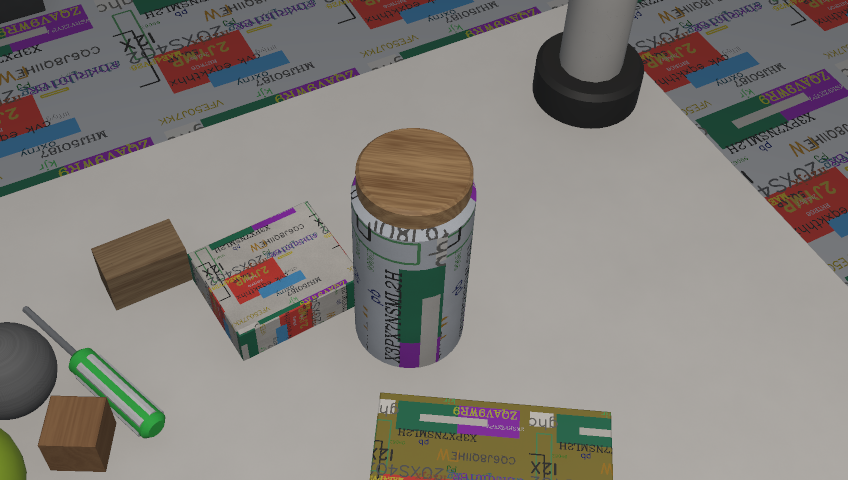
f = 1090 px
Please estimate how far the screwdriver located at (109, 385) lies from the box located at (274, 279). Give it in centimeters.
11.7
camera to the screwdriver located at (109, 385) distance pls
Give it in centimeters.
64.6
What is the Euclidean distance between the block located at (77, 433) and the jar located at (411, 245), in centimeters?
21.7
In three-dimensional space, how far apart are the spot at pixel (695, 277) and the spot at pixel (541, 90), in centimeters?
18.4
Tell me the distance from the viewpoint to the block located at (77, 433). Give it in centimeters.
61.1
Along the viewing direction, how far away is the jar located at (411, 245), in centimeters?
57.9
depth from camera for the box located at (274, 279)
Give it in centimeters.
68.5
